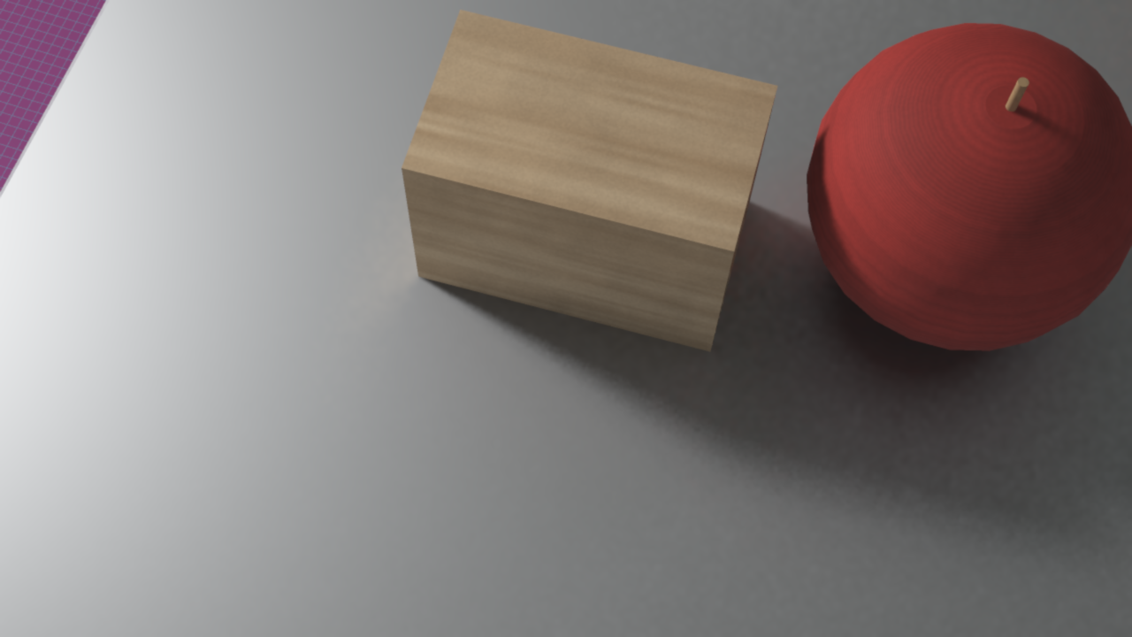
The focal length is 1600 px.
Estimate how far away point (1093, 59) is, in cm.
46.1
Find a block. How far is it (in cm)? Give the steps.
Position in the image: (584, 178)
Opposite edges: (414, 133), (744, 218)
Size in the image = sqrt((744 - 414)^2 + (218 - 133)^2) = 341 px
Actual size: about 8.1 cm
Distance = focal length * actual size / size in the image = 1600 * 8.1 / 341 = 38.0 cm
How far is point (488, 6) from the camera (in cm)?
46.5
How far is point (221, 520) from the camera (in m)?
0.399
